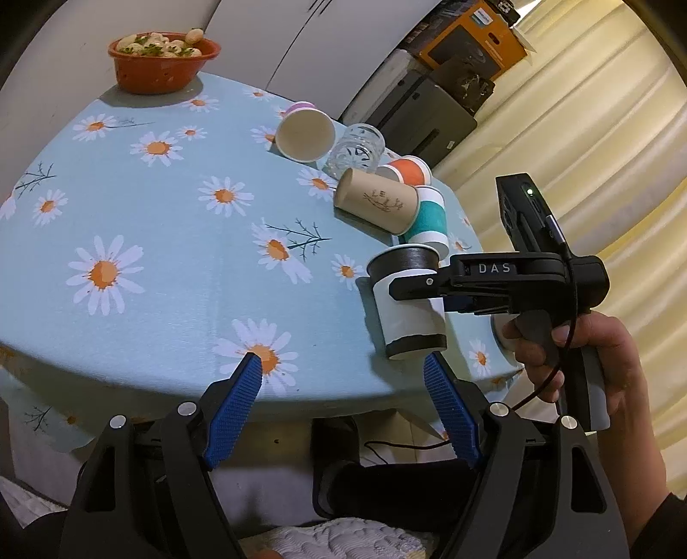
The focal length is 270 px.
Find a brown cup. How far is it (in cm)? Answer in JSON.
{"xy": [390, 204], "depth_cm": 29.1}
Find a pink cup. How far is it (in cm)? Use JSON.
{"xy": [306, 133], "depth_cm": 28.6}
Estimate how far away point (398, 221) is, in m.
0.305
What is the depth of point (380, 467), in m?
0.429
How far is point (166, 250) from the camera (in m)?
0.167
